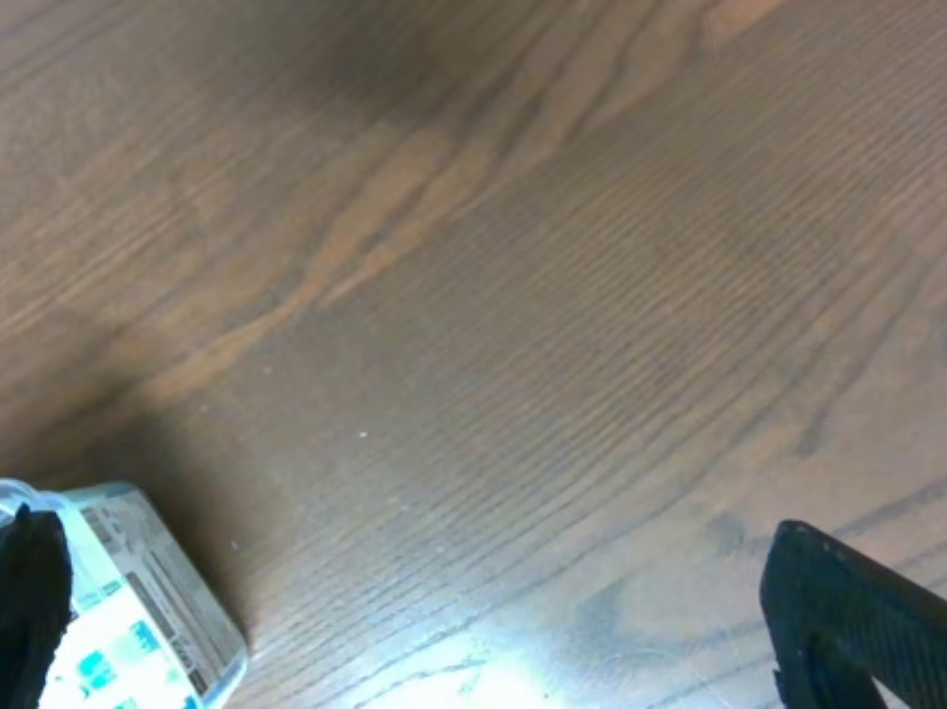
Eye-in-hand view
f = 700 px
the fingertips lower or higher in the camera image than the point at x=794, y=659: higher
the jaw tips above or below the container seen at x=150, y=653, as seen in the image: above
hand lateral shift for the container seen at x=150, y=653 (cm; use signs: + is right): -10.5
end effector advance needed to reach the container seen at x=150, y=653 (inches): 4.8
